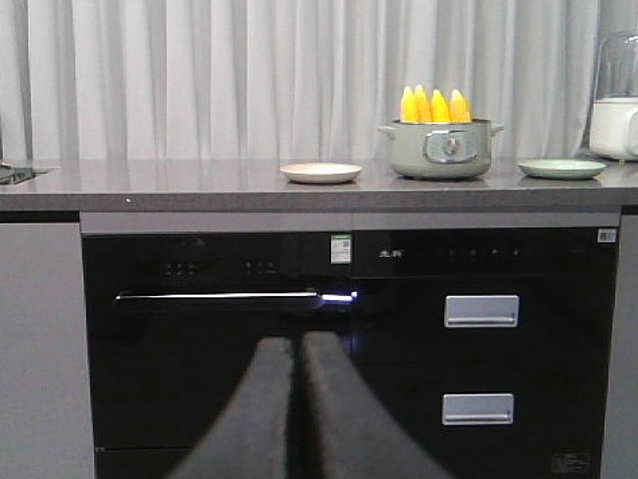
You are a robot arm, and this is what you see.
the surface at (347, 214)–the surface at (539, 369) distance ... 0.57 m
sensor-to-surface at (431, 76) distance ... 2.00 m
deeper object, the surface at (356, 275) vs the surface at (563, 32) ... the surface at (563, 32)
far object the surface at (539, 369) vs the surface at (602, 18) ... the surface at (602, 18)
range to the surface at (347, 214) ... 1.45 m
Distance (the surface at (356, 275), the surface at (431, 76)) ... 0.81 m
the surface at (563, 32) distance from the surface at (376, 328) ... 1.11 m
the surface at (376, 328) observed depth ... 1.52 m
